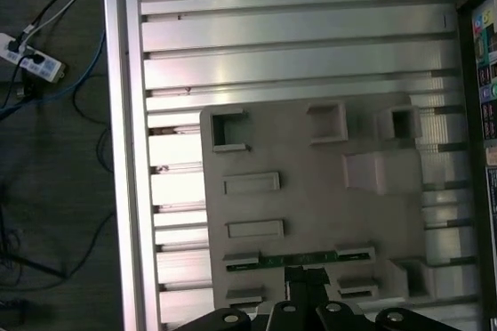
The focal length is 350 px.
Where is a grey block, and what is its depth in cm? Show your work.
Pixel: (268, 181)
Edge pixels: (223, 185), (279, 181)
Size in the image = sqrt((279 - 223)^2 + (185 - 181)^2) = 56 px
True size ≈ 5.5 cm
Depth = focal length * true size / size in the image = 350 * 5.5 / 56 = 34.4 cm
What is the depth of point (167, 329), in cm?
35.5
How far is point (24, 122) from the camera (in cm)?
117.9
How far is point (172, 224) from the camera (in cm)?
35.9
